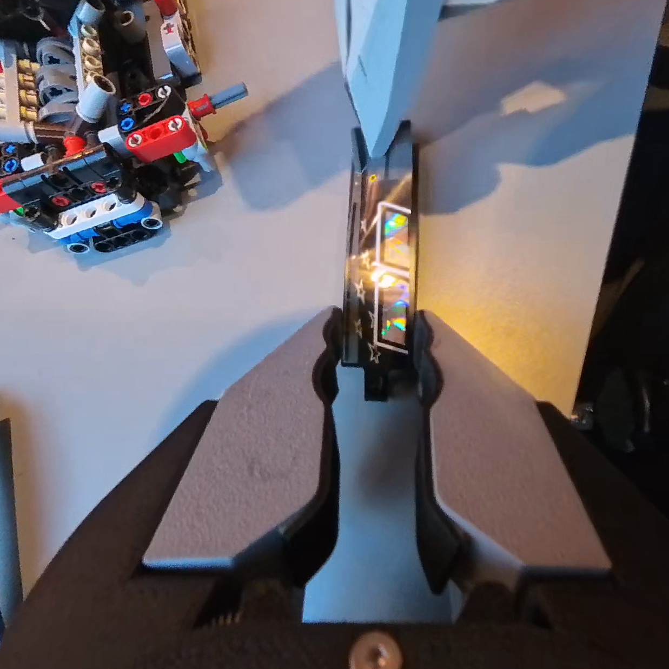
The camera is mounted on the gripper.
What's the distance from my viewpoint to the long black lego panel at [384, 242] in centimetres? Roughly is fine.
Approximately 15 centimetres.
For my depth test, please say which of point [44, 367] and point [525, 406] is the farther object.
Point [44, 367].
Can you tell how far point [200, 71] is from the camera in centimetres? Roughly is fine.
Approximately 21 centimetres.
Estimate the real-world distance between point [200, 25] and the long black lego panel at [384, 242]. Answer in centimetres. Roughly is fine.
Approximately 16 centimetres.
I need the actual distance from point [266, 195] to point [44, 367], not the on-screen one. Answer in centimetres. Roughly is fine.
Approximately 11 centimetres.
